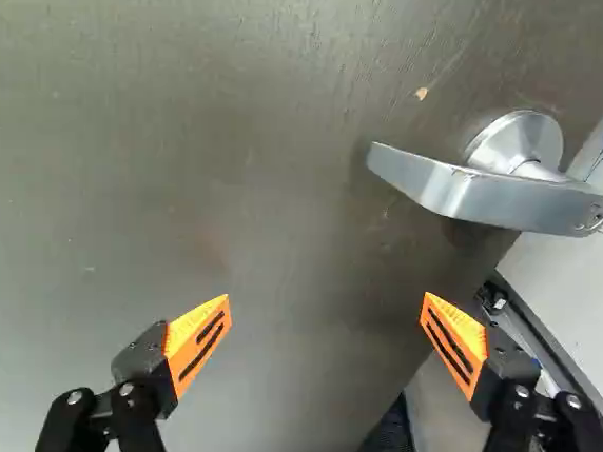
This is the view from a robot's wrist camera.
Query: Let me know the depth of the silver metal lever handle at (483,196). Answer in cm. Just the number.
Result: 11.4
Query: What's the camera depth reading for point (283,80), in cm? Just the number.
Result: 13.4
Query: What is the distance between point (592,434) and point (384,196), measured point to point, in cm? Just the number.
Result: 14.9
